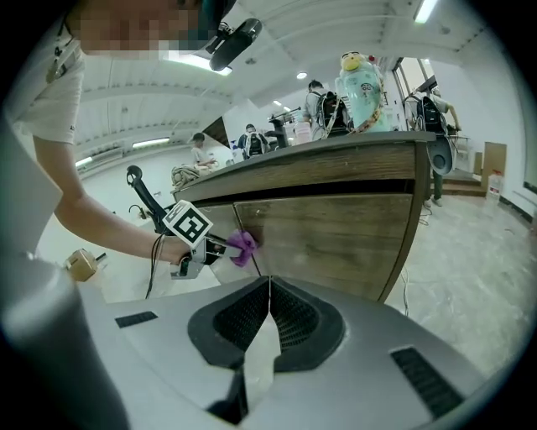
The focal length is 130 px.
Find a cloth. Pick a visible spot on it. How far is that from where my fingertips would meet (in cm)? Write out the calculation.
Where the fingertips would meet: at (261, 274), depth: about 10.7 cm
Cloth: at (244, 246), depth: about 32.5 cm
Ahead = object depth - fingertip depth = 32.5 - 10.7 = 21.8 cm
Right of the fingertips: about -5.9 cm
Down from the fingertips: about 3.0 cm
Distance = sqrt(ahead^2 + right^2 + down^2) = sqrt(21.8^2 + (-5.9)^2 + 3.0^2) = 22.8 cm
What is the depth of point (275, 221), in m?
0.281
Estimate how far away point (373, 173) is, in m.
0.147
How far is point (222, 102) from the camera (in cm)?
257.1
